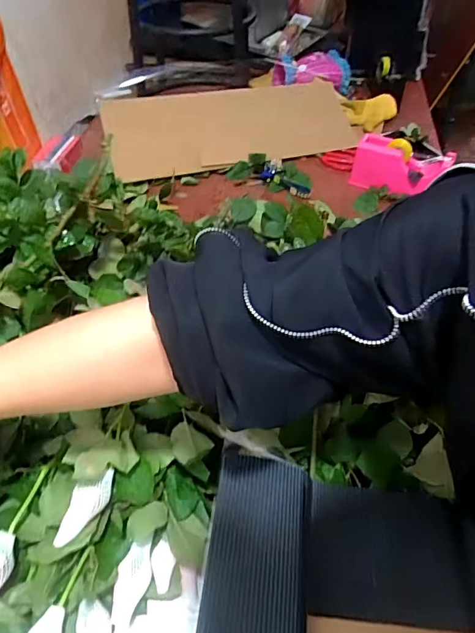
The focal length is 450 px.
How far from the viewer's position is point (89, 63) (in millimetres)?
1452

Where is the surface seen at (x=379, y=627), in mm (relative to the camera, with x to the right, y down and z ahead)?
(112, 247, 357)

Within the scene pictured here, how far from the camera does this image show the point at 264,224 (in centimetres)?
82.8

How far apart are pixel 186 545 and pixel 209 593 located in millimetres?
132

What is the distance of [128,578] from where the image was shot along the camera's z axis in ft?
1.419

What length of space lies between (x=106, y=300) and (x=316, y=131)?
101.1cm

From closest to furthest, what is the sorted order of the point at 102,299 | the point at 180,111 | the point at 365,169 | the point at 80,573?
the point at 80,573, the point at 102,299, the point at 365,169, the point at 180,111

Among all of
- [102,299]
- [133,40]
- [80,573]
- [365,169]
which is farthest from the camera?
[133,40]

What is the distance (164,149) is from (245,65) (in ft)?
1.483

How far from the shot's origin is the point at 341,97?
130.2 cm

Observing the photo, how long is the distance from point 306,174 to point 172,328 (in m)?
0.854

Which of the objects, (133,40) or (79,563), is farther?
(133,40)

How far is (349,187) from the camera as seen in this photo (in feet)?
3.407

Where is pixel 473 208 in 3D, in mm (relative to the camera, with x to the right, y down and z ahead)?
(123, -56, 234)

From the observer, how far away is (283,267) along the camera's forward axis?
29.4 cm

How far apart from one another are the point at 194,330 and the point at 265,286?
54 millimetres

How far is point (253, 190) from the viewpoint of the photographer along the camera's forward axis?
102.6 cm

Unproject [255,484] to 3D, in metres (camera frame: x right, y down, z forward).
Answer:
(0.015, 0.141, 0.377)

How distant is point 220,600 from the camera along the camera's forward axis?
32.7 cm

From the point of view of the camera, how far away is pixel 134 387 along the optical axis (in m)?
0.339

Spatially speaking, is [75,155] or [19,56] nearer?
[75,155]

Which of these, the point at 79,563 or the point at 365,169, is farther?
the point at 365,169

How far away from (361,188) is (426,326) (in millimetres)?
851
